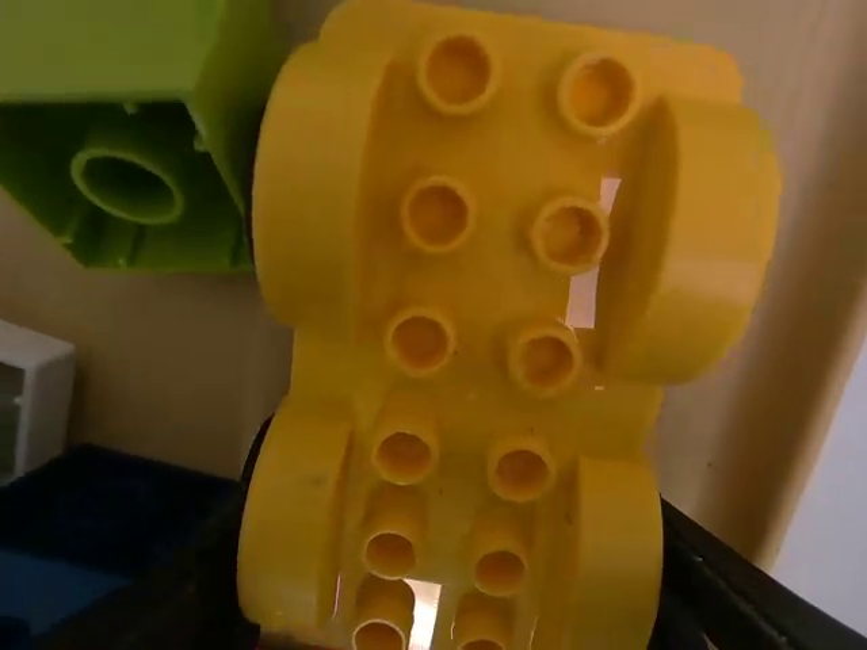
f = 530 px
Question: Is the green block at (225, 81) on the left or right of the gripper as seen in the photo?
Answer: left

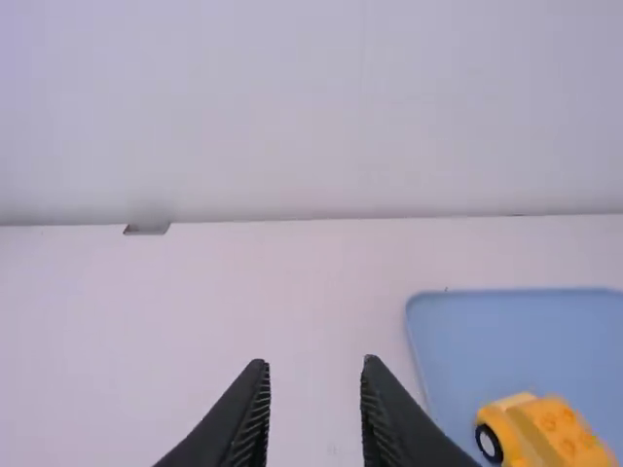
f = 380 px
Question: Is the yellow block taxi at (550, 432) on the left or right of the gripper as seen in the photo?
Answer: right

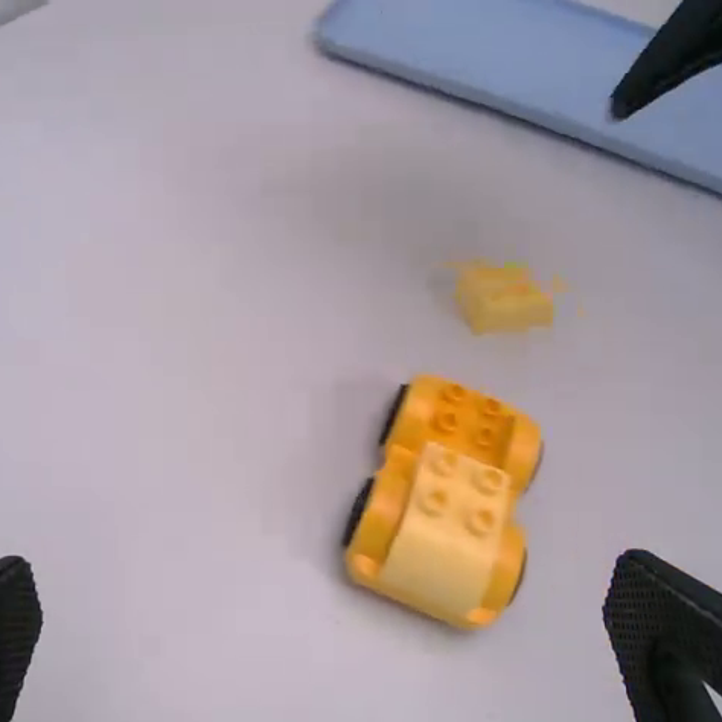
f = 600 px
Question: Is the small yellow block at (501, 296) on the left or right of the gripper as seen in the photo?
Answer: right

